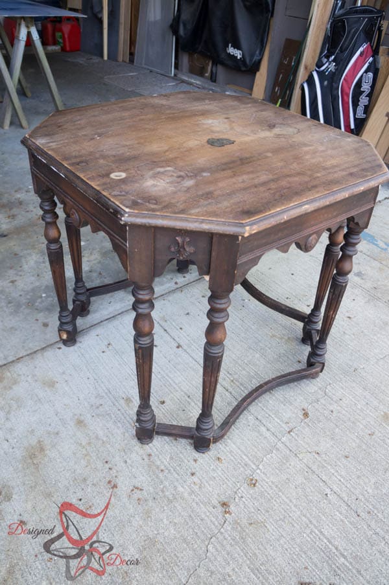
the fluted table leg @ 216,332 ↔ the golf bag @ 345,70 distance (feet): 7
true distance pixel 175,303 to pixel 386,133 (feet): 6
the fluted table leg @ 216,332 observed depth (feet): 5
